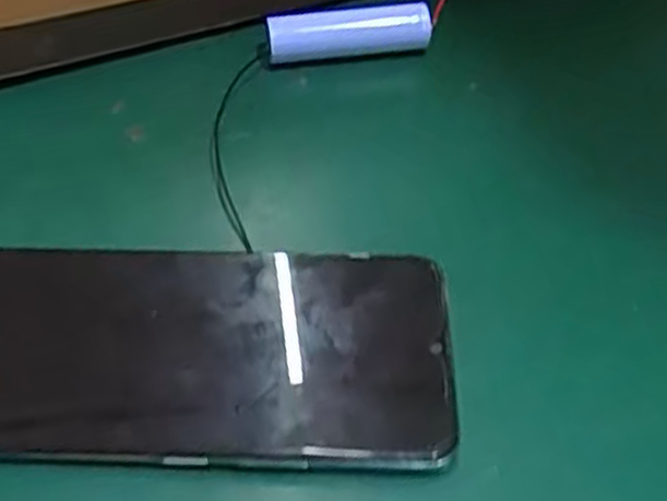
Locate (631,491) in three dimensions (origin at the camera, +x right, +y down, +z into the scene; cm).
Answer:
(8.3, 6.7, 24.1)

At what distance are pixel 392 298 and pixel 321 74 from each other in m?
0.125

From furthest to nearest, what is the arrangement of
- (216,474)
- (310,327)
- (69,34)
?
(69,34) > (310,327) > (216,474)

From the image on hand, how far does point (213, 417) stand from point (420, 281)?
0.079 metres

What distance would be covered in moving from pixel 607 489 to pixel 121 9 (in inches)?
9.59

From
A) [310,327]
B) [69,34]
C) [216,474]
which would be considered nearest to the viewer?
[216,474]

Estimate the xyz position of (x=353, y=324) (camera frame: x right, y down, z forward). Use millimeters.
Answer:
(6, 23, 262)

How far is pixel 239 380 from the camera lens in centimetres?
24.7

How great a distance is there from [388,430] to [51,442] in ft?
0.305

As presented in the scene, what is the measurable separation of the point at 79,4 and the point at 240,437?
183 millimetres

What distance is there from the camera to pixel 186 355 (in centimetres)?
25.1

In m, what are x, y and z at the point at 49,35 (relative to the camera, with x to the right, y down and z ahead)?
(-0.109, -0.083, 0.327)

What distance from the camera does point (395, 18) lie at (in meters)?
0.352

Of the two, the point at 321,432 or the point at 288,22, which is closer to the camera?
the point at 321,432

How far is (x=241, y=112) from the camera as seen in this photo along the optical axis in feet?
1.078

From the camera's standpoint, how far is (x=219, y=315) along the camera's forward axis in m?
0.261

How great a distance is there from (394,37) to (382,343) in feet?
0.490

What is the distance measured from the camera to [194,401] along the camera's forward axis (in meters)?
0.242

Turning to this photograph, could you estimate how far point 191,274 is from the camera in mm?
271

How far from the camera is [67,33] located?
330 mm

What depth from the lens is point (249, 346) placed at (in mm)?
255

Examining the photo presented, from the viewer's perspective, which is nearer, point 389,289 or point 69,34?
point 389,289

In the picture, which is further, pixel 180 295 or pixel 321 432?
pixel 180 295
